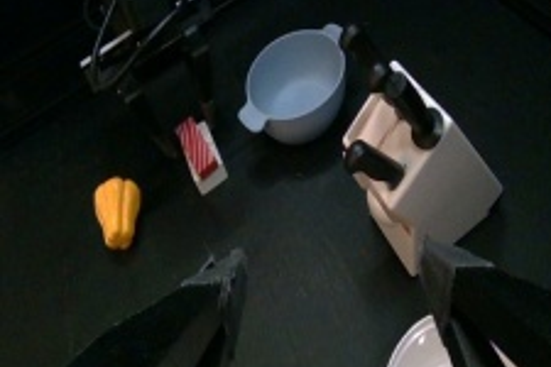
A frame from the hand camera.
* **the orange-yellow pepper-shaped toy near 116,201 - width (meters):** 0.043
